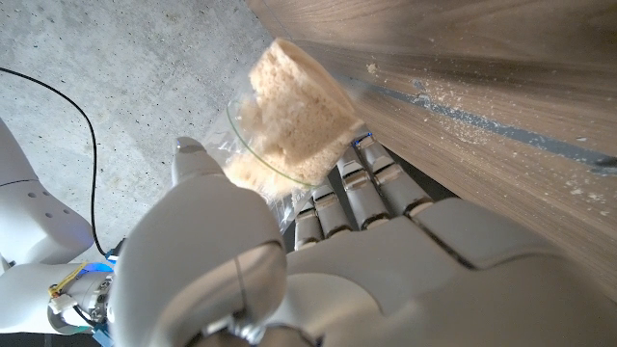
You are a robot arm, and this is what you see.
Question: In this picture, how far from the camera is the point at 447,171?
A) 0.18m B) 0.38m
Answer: B

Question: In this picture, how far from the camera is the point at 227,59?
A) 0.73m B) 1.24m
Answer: A

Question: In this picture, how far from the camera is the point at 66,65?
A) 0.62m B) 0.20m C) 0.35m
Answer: A

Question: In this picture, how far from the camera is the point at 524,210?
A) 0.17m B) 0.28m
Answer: B

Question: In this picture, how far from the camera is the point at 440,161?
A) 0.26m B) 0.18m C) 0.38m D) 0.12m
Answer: C

